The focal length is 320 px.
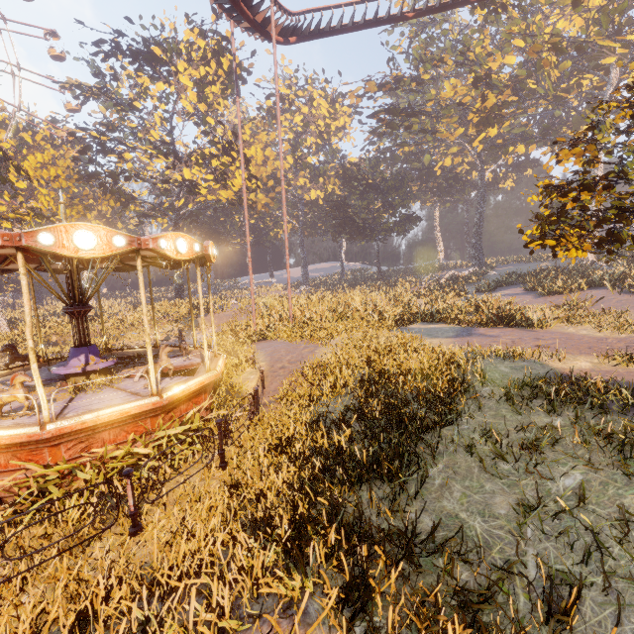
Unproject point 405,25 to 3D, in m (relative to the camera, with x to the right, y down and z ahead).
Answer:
(10.67, -35.12, 38.16)

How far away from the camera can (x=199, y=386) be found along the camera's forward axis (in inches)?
328

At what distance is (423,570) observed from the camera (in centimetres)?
347

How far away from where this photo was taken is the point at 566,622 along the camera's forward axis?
122 inches

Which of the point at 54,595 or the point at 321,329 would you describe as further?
the point at 321,329

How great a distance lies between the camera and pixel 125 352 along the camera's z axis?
12.7 metres

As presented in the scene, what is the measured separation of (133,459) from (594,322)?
17282mm

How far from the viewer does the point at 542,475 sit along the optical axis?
15.6ft

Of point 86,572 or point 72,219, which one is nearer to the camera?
point 86,572

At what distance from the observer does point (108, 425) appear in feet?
22.2

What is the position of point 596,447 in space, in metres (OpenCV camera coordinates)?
(4.29, 2.00, 4.86)

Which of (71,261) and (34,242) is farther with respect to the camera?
(71,261)

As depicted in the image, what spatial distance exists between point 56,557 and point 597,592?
23.7 feet

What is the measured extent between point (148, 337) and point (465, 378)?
7.67m

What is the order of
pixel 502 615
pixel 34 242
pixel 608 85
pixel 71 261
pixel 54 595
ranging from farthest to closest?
1. pixel 608 85
2. pixel 71 261
3. pixel 34 242
4. pixel 54 595
5. pixel 502 615

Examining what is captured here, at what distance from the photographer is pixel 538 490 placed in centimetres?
456

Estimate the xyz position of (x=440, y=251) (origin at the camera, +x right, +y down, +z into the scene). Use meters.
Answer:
(24.38, -13.02, 62.66)

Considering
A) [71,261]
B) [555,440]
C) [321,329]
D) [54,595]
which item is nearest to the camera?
[54,595]

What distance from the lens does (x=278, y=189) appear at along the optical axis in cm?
4356

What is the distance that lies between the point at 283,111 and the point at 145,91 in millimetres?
39273

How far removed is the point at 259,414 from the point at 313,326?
7.20 meters

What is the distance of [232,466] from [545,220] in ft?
36.1

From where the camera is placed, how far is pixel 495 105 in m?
29.2
